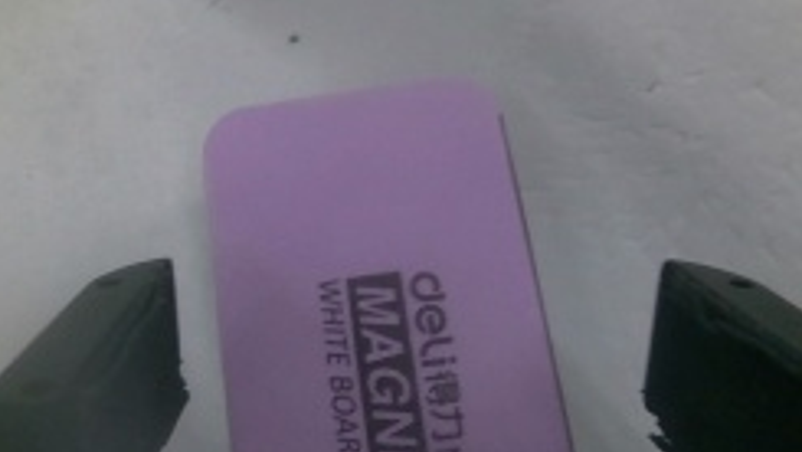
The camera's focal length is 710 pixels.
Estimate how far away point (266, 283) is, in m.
0.112
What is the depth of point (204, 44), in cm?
15.5
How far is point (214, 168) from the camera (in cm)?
11.8
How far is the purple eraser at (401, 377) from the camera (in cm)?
10.7
